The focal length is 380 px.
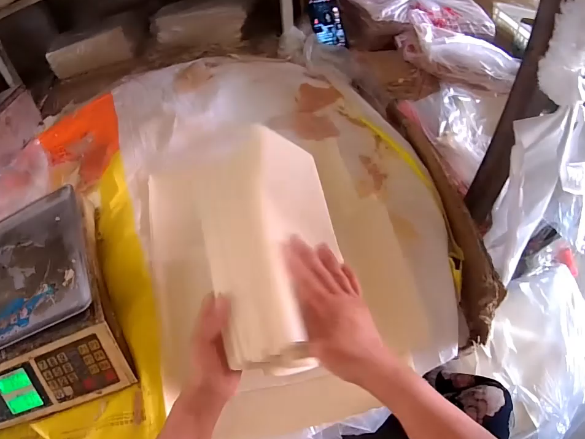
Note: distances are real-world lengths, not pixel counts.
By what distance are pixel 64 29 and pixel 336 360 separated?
1300mm

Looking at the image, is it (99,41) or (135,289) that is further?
(99,41)

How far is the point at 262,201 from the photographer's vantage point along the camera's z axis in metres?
0.382

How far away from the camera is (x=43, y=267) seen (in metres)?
0.449

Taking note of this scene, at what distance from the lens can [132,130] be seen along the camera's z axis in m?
0.698

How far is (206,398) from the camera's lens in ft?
1.134

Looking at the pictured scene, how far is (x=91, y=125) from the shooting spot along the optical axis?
75.5 cm

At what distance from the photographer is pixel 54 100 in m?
0.911

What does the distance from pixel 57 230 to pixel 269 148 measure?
0.337 metres

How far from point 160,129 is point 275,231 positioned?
1.425 ft

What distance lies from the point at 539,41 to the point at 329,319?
382 mm

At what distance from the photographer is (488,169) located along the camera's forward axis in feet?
1.666

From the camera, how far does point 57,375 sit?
15.92 inches

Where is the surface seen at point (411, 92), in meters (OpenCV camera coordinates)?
(0.255, -0.273, 0.748)

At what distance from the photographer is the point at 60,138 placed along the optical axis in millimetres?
751

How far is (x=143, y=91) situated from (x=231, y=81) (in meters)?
0.201

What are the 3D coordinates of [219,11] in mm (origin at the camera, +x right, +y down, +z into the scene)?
(-191, -604, 955)

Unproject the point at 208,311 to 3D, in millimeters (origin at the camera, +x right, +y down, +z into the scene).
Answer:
(-86, 94, 374)

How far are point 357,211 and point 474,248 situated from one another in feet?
0.613
